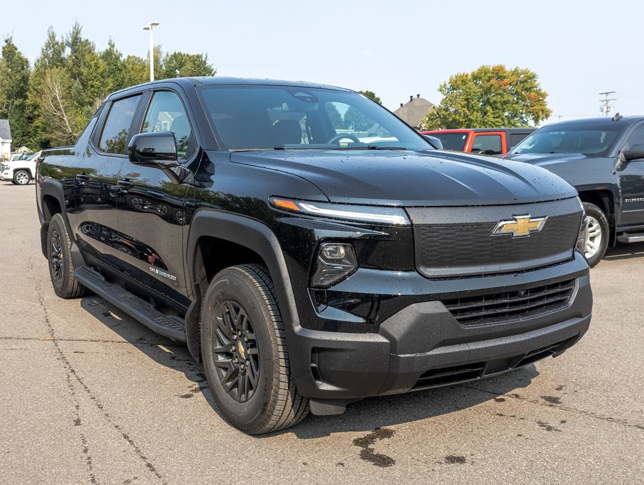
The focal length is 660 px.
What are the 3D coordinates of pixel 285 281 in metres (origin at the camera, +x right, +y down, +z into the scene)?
(-0.16, 0.17, 2.90)

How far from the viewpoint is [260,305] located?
303cm

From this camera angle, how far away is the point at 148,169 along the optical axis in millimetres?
4188

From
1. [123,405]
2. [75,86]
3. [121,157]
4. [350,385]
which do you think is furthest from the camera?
[75,86]

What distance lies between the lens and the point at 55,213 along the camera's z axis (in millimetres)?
6465

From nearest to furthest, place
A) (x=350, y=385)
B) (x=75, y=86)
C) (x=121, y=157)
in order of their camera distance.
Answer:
(x=350, y=385)
(x=121, y=157)
(x=75, y=86)

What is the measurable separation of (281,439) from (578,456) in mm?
1410

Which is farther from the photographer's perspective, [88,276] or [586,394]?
[88,276]

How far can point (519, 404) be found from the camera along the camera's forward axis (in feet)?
12.2

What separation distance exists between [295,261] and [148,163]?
60.4 inches

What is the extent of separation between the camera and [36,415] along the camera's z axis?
140 inches

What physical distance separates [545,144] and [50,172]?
6218 millimetres

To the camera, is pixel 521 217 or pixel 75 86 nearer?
pixel 521 217

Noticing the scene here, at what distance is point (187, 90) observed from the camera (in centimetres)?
411

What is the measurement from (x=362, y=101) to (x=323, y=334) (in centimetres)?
262

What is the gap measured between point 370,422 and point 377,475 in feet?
1.88

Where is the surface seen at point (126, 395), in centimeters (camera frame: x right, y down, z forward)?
(-115, 89, 386)

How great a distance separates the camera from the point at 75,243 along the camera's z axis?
5.82 meters

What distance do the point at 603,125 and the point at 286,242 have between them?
275 inches

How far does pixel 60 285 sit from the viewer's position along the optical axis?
6230 millimetres

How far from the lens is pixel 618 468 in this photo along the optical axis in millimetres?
2959

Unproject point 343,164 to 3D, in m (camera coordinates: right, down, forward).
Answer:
(0.11, -0.38, 3.23)

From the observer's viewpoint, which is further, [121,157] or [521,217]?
[121,157]
